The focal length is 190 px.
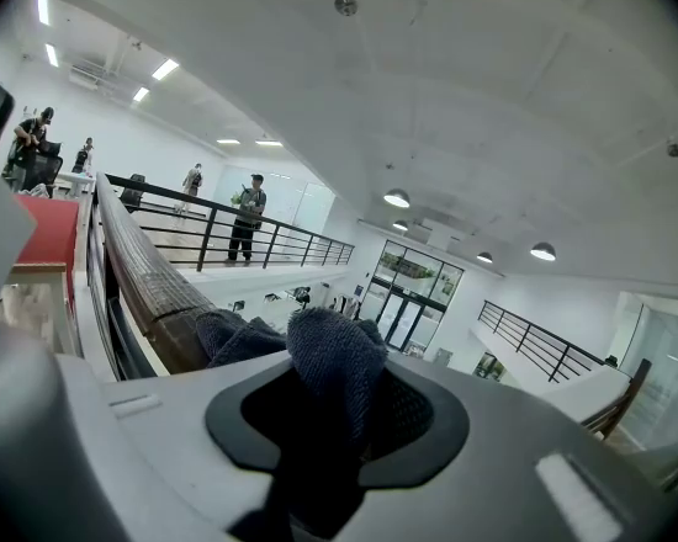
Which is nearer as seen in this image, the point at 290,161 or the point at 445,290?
the point at 290,161

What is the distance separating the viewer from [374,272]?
7304mm

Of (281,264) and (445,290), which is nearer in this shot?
(281,264)

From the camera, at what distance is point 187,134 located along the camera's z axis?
14.553ft

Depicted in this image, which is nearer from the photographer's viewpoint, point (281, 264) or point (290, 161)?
point (281, 264)

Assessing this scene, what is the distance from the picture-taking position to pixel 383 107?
7.885 feet

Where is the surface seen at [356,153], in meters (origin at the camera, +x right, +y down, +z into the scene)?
(0.416, -2.765, 3.909)

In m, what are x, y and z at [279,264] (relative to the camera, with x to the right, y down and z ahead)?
(-1.214, -0.134, 3.686)

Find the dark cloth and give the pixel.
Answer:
(334, 354)

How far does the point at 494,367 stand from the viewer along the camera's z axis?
241.65 inches

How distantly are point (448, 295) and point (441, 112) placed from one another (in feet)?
21.039

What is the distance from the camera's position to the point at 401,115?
241.3cm

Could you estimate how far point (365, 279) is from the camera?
736.6 cm

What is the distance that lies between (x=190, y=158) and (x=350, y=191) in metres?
5.952

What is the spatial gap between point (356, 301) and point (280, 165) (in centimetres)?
556.2

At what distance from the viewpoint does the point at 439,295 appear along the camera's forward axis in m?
6.825

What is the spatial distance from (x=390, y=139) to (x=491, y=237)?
432.6 centimetres

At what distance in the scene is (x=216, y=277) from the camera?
2.053 meters
